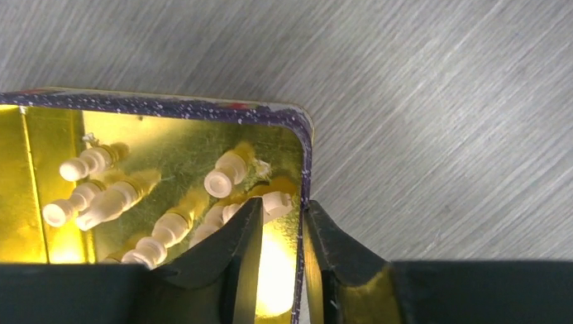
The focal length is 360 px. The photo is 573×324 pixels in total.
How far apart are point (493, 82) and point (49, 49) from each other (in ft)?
0.79

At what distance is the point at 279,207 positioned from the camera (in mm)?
187

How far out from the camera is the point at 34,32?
199 mm

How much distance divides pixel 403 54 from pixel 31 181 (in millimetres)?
224

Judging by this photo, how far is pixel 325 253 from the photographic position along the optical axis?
0.288 feet

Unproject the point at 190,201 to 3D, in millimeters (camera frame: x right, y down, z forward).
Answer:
(-58, 24, 216)

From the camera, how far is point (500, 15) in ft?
0.56

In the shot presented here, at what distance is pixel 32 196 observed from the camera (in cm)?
21.4

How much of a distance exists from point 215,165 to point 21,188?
0.375 ft

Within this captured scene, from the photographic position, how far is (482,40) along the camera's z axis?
174 mm

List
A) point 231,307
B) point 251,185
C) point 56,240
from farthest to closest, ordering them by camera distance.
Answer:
point 56,240 > point 251,185 > point 231,307

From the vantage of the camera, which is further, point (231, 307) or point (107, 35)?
point (107, 35)

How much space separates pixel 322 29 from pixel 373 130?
0.193 ft

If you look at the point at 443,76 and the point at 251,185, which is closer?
the point at 443,76

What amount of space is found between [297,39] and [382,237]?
0.12 metres

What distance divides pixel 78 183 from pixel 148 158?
0.155ft

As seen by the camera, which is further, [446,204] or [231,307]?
[446,204]

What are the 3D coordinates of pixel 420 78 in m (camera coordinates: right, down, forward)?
(0.069, -0.043, 0.182)

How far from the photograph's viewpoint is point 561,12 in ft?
0.55

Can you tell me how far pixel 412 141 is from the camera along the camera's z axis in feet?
0.63

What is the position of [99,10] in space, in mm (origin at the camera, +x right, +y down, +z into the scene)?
(-100, -82, 191)

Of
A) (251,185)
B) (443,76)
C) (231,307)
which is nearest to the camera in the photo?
(231,307)

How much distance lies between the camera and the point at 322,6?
7.02 inches
